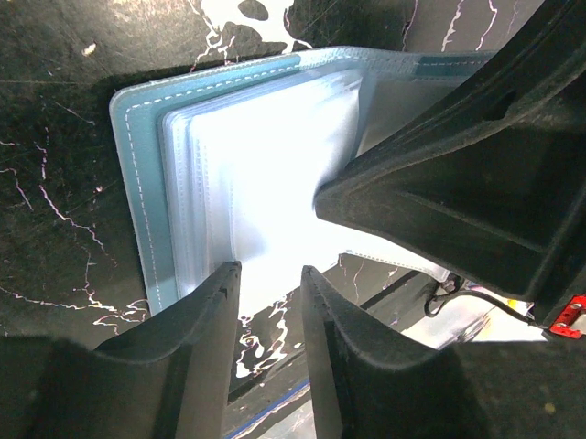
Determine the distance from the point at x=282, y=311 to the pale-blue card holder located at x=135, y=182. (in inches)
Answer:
5.7 in.
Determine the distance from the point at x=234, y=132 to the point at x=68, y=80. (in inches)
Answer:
1.7 in.
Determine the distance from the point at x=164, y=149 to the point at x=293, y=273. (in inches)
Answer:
3.6 in.
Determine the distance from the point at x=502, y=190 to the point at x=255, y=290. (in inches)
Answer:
3.9 in.
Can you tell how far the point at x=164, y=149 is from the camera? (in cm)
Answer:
10.8 cm.
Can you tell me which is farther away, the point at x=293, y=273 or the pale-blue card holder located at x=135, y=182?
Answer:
The point at x=293, y=273.
